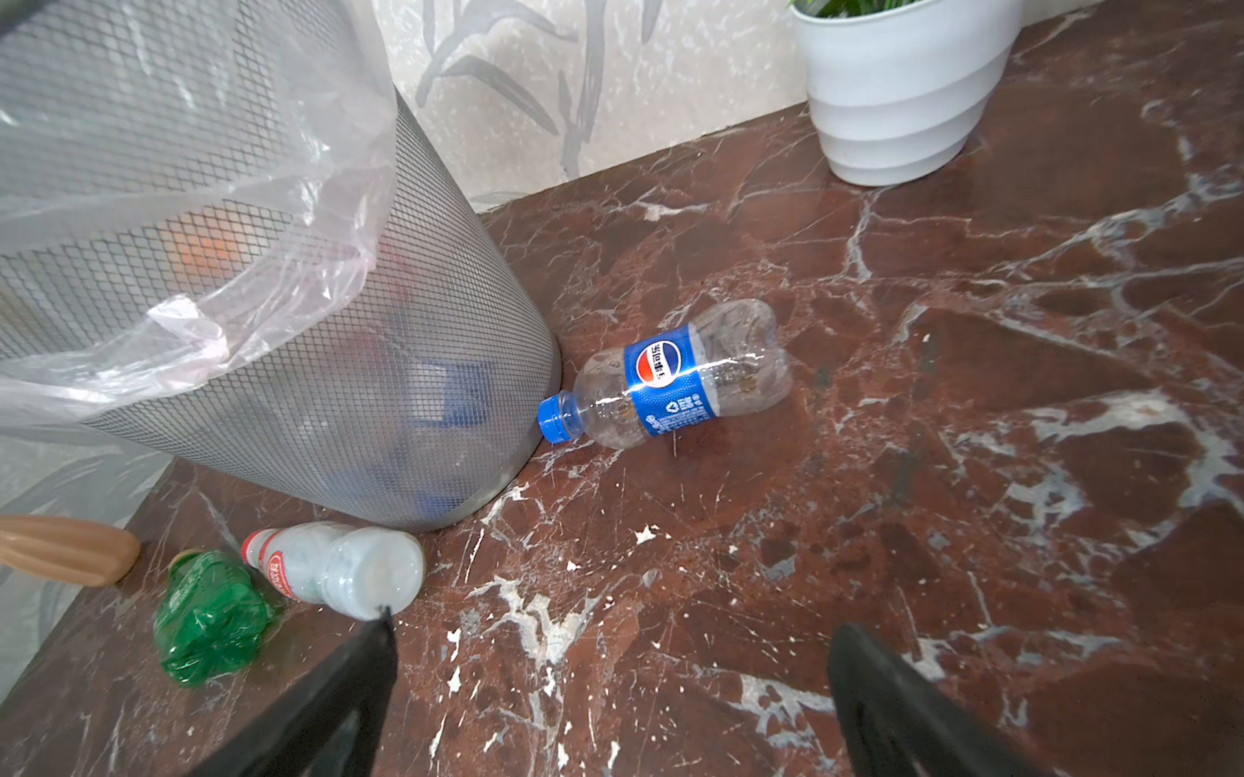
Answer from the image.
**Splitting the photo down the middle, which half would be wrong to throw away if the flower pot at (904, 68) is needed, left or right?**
Right.

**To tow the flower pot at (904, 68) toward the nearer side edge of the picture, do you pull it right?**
Yes.

